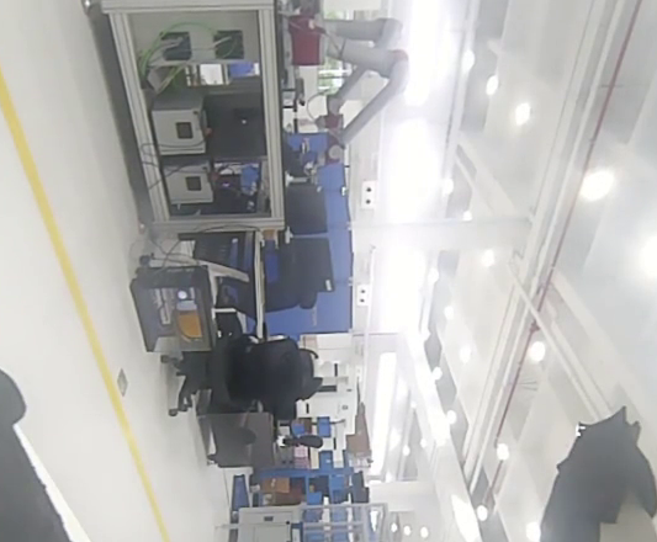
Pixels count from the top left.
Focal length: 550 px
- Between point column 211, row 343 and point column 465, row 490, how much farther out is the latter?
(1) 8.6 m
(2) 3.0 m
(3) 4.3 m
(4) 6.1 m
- (2)
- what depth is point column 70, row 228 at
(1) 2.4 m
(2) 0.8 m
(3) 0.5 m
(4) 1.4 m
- (1)
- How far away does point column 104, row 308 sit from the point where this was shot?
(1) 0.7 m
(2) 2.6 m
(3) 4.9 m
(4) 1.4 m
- (2)
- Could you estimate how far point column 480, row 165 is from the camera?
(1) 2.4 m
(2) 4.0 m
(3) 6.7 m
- (3)
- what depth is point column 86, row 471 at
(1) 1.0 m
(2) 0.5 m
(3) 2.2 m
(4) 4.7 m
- (3)
